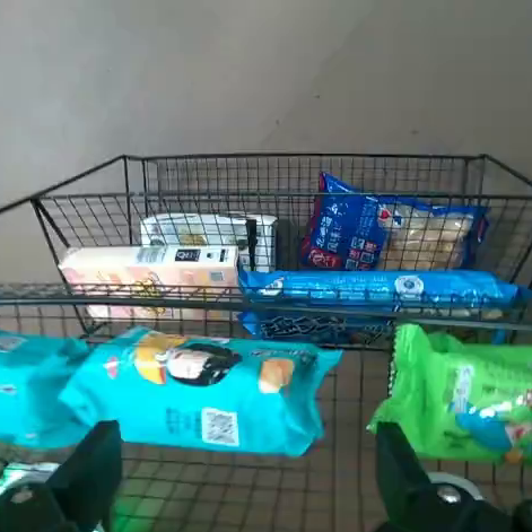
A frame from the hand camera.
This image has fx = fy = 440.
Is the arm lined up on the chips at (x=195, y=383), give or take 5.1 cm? Yes
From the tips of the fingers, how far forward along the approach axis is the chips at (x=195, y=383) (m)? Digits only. 0.02
